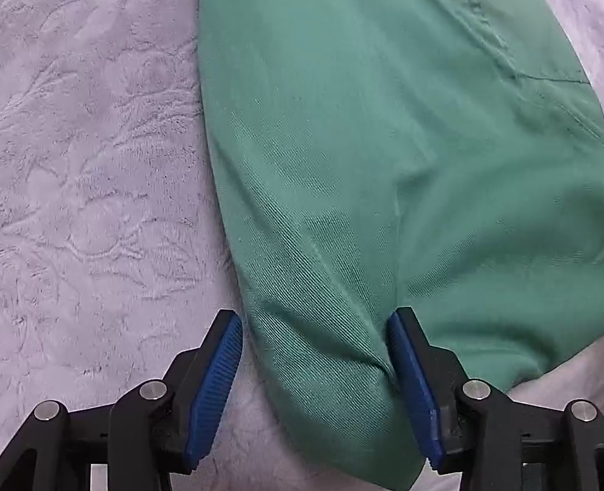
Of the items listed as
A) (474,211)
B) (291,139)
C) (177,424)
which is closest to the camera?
(177,424)

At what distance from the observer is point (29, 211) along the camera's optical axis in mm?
149

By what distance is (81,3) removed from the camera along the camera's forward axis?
170 mm

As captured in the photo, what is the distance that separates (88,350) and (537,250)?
218mm

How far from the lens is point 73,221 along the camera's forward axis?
0.503ft

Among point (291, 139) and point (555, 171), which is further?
point (555, 171)

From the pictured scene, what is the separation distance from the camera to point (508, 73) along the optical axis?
173mm

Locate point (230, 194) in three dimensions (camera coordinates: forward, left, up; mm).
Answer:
(140, 27, 19)

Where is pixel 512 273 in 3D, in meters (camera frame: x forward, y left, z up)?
(0.158, -0.100, -0.015)

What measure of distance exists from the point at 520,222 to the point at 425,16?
0.121 metres

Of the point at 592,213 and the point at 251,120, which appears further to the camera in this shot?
the point at 592,213

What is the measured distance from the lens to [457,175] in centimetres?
15.8

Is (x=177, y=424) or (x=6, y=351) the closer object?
(x=177, y=424)

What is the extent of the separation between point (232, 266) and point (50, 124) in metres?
0.125

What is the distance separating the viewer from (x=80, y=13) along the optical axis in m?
0.169

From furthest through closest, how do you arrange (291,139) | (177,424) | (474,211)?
1. (474,211)
2. (291,139)
3. (177,424)

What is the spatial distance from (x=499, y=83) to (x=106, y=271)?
0.732ft

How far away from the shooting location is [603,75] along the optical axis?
27.8 cm

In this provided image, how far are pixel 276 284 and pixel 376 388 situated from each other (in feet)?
0.155

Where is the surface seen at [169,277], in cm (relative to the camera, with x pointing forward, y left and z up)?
(15.8, 5.9, -1.5)

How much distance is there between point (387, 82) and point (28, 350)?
0.210 metres

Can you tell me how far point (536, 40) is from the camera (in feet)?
0.589

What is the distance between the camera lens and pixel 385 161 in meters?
0.141
